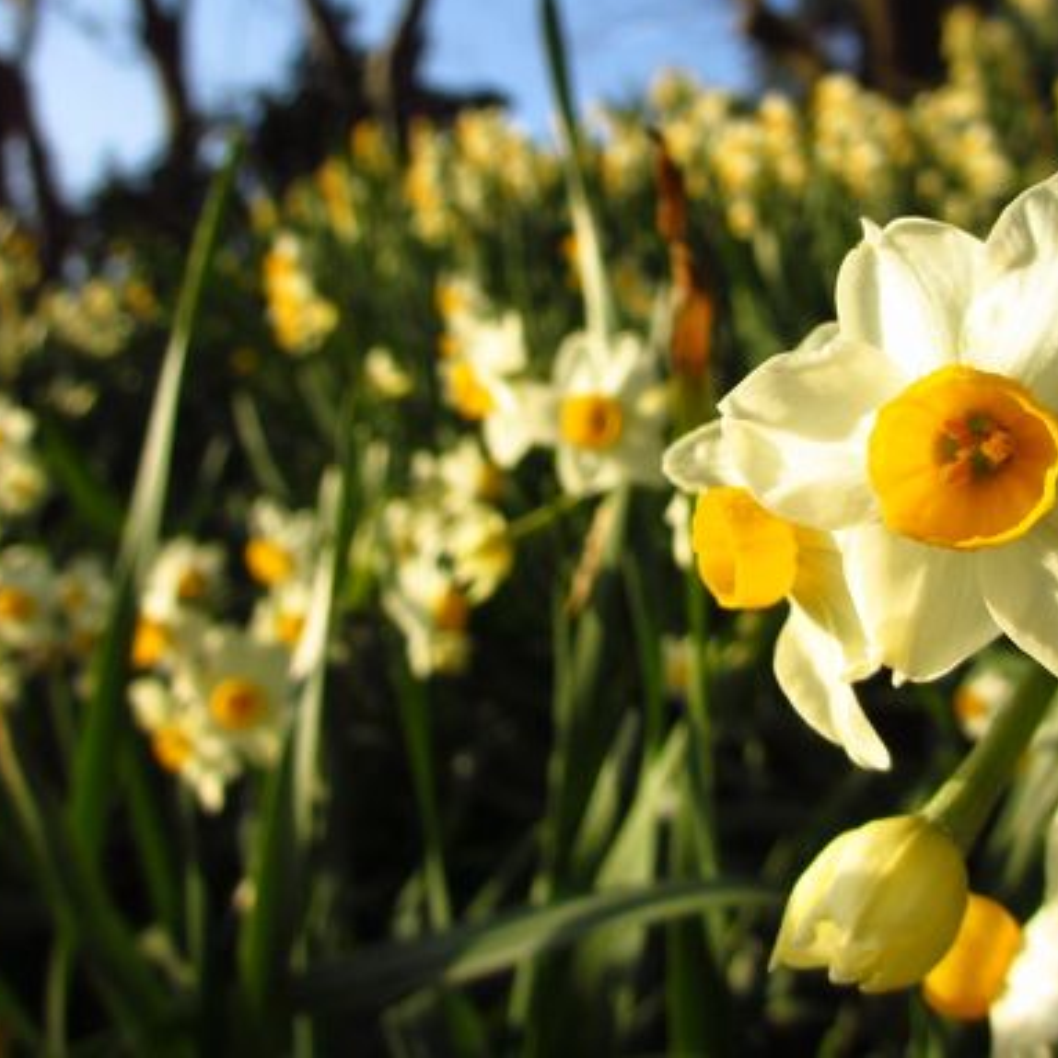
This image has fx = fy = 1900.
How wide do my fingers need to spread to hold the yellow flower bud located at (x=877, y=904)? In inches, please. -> 0.4
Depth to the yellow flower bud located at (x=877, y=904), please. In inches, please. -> 4.9
